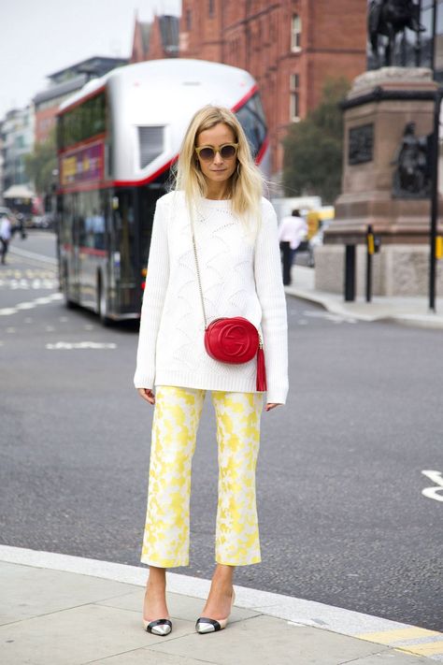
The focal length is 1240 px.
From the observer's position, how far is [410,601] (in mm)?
4762

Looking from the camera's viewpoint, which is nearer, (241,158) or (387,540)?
(241,158)

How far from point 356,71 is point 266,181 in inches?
2972

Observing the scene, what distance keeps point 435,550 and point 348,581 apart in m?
0.69

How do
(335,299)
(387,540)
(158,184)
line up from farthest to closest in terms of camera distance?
(335,299)
(158,184)
(387,540)

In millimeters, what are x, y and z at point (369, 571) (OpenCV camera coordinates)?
(627, 1013, 5234)

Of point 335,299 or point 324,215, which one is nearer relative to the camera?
point 335,299

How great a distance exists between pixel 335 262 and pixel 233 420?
21.4m

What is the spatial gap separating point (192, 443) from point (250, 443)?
200mm

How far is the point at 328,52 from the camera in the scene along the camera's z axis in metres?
77.4

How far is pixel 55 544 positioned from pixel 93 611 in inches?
60.2

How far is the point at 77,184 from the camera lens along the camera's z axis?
21.6 metres

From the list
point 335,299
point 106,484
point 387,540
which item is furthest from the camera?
point 335,299

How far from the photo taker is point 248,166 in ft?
13.6

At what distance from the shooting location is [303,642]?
12.9 ft

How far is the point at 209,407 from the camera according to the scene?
10.4 m

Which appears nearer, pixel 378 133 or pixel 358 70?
pixel 378 133

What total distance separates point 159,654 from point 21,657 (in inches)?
16.5

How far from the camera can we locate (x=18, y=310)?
23.0 meters

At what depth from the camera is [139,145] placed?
1748cm

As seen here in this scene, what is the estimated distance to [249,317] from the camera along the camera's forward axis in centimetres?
418

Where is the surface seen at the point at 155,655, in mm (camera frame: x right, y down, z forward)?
(-201, 984, 3773)

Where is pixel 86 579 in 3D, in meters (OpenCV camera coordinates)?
(-0.51, 0.94, 4.71)
